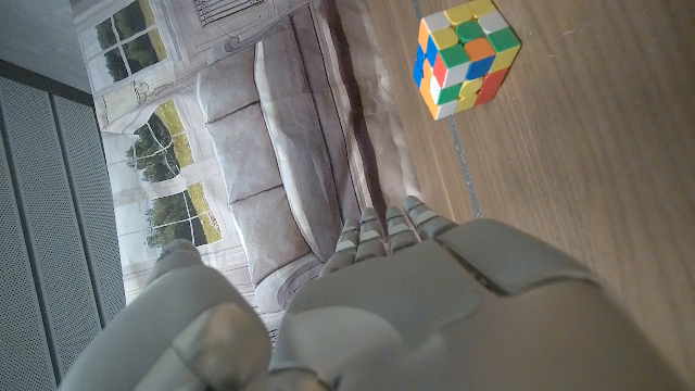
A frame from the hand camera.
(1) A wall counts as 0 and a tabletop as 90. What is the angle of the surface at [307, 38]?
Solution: About 10 deg.
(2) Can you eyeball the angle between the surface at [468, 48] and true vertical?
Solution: About 2 deg.
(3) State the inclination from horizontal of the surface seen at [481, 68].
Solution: About 90 deg.
